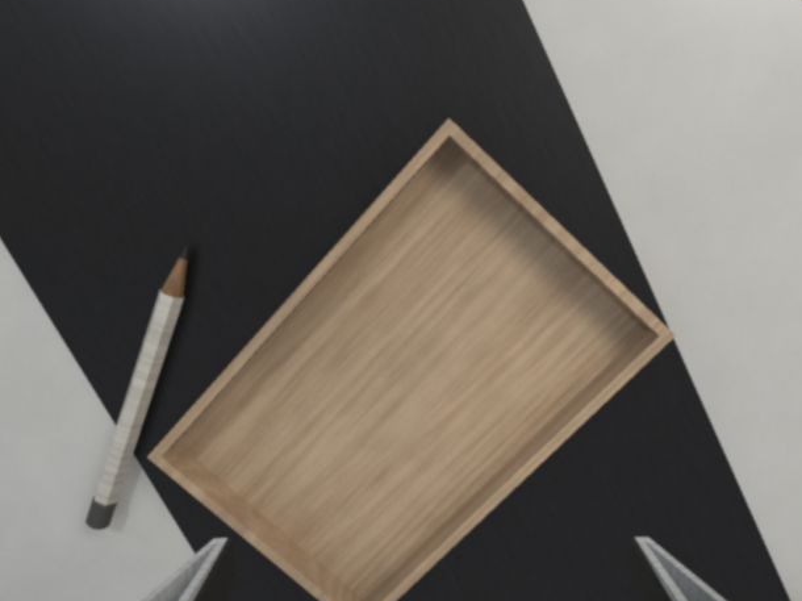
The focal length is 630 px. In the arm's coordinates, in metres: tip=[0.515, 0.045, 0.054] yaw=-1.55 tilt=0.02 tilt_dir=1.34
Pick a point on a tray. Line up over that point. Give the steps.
Tray: pixel (410, 382)
Going straight down, the gripper lands at: (434, 390)
Gap right in the picture ≈ -0.010 m
Gap up in the picture ≈ 0.004 m
Picture right, in the arm's axes = (cos(yaw), sin(yaw)) = (cos(-1.55), sin(-1.55)) = (0.021, -1.000)
Picture up, in the arm's axes = (-sin(yaw), cos(yaw)) = (1.000, 0.021)
Move = gap right · picture right + gap up · picture up = -0.010 · (0.021, -1.000) + 0.004 · (1.000, 0.021) = (0.004, 0.010) m
Target = tip + move = (0.515, 0.045) + (0.004, 0.010) = (0.519, 0.055) m
Distance to move = √(0.004² + 0.010²) = 0.011 m
Already lined up (within 0.02 m)? 0.011 < 0.02, so yes
